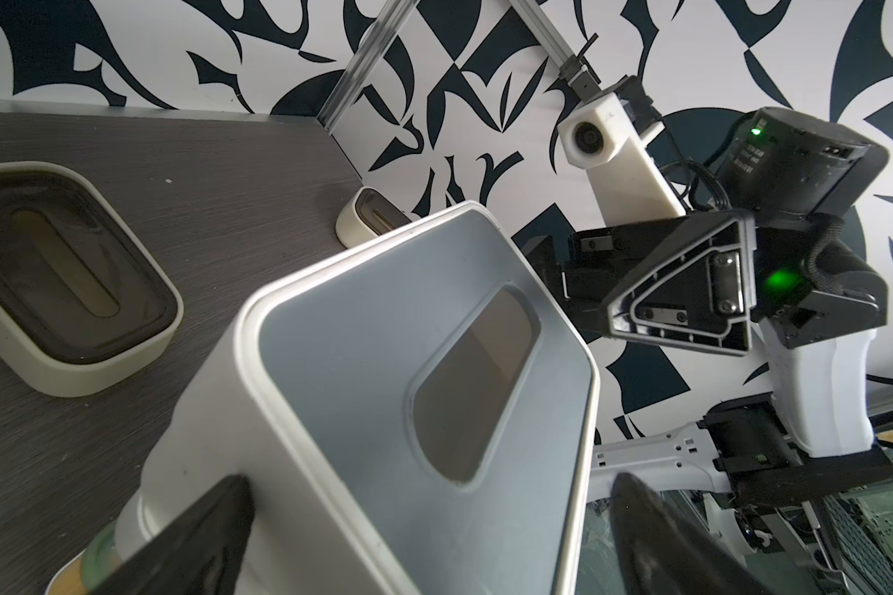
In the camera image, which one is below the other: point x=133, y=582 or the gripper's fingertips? point x=133, y=582
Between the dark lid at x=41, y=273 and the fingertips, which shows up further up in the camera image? the dark lid at x=41, y=273
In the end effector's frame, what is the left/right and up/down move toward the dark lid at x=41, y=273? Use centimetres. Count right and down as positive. -32.3, 4.4
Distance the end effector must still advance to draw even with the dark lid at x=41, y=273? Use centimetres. 22.4
